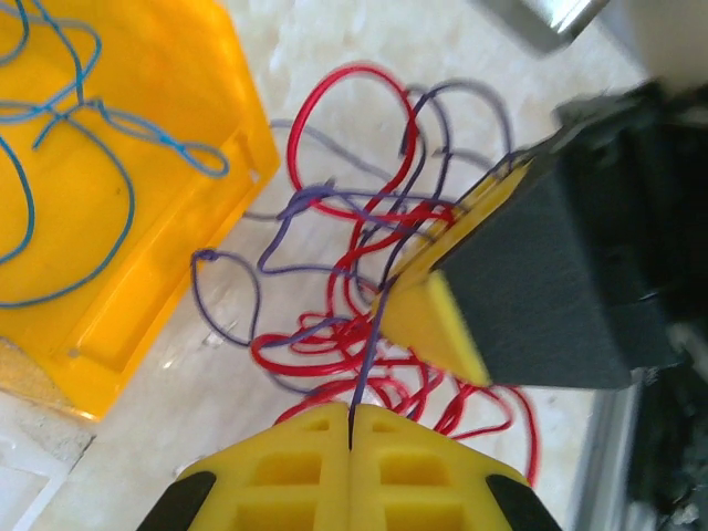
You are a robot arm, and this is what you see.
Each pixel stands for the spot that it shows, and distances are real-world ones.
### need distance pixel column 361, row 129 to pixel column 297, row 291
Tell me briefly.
It's about 0.105m.

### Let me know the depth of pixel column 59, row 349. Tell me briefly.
The camera is 0.119m from pixel column 59, row 349.

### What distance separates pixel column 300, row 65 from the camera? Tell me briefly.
Roughly 0.242m from the viewpoint.

